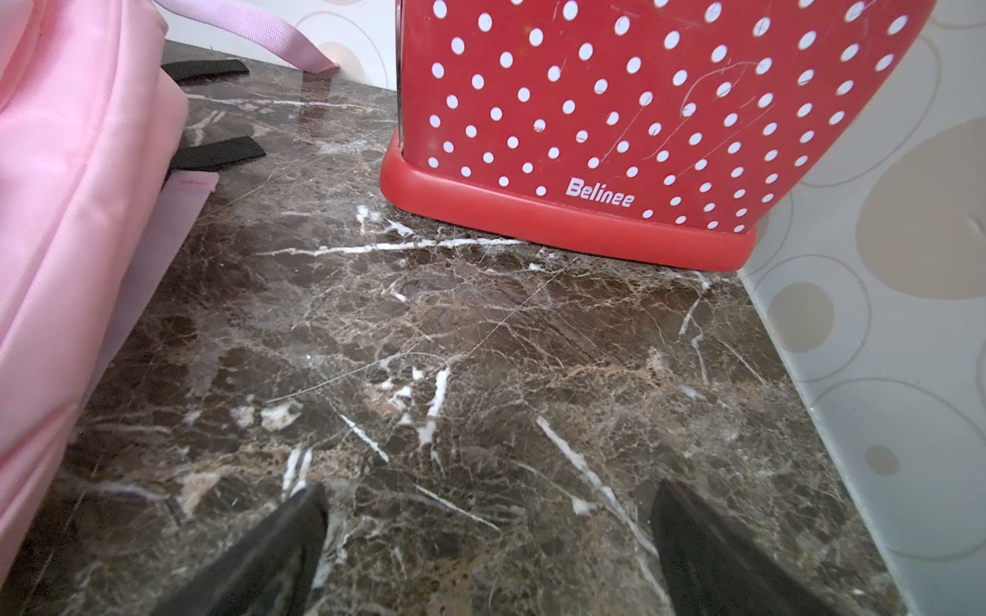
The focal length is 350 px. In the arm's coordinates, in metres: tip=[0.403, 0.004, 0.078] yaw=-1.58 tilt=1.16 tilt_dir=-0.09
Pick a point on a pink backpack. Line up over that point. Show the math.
Pink backpack: at (94, 110)
Where the gripper would land: (460, 539)
Error right in the picture ≈ -0.168 m
Error up in the picture ≈ 0.121 m
Picture right, in the arm's axes = (cos(yaw), sin(yaw)) = (cos(-1.58), sin(-1.58)) = (-0.009, -1.000)
Picture up, in the arm's axes = (-sin(yaw), cos(yaw)) = (1.000, -0.009)
Move = error right * picture right + error up * picture up = -0.168 * (-0.009, -1.000) + 0.121 * (1.000, -0.009) = (0.123, 0.167) m
Target = tip + move = (0.403, 0.004) + (0.123, 0.167) = (0.526, 0.171) m
Distance to move = sqrt(0.123^2 + 0.167^2) = 0.207 m
Lined up before moving (within 0.02 m)? 0.207 >= 0.02, so no
